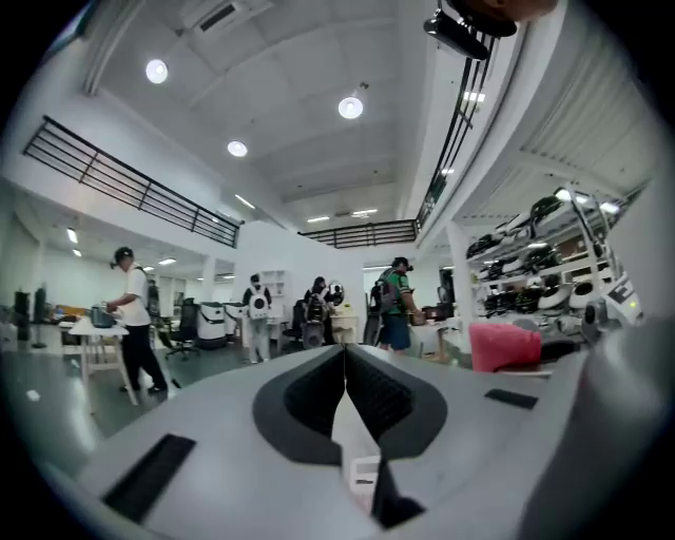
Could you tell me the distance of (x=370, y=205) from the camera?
6.513 m

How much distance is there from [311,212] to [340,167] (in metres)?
2.552

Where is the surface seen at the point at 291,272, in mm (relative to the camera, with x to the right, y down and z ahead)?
(-1233, 105, 3833)

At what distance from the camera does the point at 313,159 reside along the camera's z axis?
4.477 metres

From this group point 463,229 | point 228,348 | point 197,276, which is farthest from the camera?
point 197,276

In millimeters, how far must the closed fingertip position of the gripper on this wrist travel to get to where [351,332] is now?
3373

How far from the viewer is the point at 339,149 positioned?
416.1cm

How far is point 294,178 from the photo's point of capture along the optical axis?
17.124 ft

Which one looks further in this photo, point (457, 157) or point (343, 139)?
point (343, 139)

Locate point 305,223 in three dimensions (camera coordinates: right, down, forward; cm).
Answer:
(-162.9, -204.2, 692.3)

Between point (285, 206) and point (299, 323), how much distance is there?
5223mm

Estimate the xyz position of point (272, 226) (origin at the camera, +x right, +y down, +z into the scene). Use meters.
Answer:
(-1.920, -1.177, 4.165)

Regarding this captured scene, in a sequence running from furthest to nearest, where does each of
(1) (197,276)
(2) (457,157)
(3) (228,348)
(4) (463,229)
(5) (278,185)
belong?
(5) (278,185)
(1) (197,276)
(3) (228,348)
(4) (463,229)
(2) (457,157)

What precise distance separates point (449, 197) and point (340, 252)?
2607 millimetres

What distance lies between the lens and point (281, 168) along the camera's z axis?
15.167 feet

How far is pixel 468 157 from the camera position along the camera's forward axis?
1.435 m

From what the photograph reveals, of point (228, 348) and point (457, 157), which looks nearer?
point (457, 157)

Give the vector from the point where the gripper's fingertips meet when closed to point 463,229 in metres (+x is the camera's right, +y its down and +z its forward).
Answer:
(2.305, -0.795, 2.448)

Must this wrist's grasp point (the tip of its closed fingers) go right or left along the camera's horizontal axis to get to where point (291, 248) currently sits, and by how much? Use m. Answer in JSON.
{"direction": "left", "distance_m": 1.284}

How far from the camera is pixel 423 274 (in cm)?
499.1

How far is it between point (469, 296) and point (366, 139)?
4720 millimetres

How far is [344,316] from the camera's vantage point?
3.230m

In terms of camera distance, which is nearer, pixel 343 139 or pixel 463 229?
pixel 463 229

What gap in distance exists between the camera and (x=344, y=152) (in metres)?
4.286

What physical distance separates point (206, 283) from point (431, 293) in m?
6.664

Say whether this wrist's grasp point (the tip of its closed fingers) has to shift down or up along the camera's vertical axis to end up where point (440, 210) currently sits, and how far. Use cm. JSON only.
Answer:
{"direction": "up", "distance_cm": 121.2}

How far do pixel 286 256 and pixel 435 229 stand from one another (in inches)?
145.01
